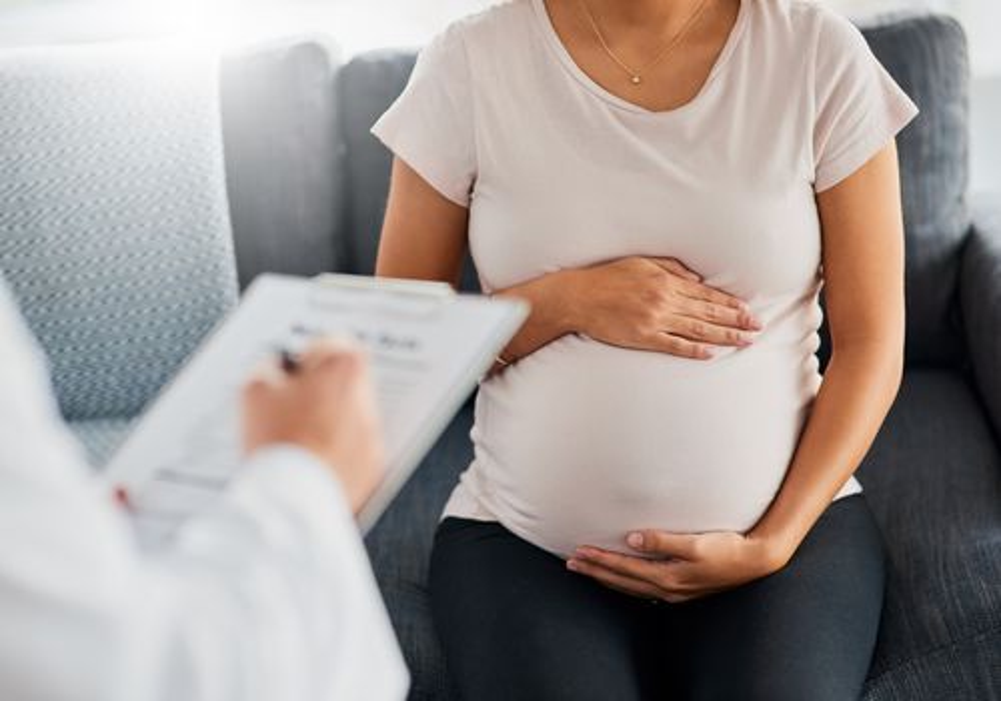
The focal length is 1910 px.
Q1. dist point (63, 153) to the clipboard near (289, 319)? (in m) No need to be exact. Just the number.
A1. 0.72

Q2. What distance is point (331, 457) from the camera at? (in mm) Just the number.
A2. 1166

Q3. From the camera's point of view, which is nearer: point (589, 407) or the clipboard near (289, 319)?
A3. clipboard near (289, 319)

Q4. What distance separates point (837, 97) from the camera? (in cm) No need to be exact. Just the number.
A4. 157

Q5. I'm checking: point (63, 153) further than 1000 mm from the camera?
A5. Yes

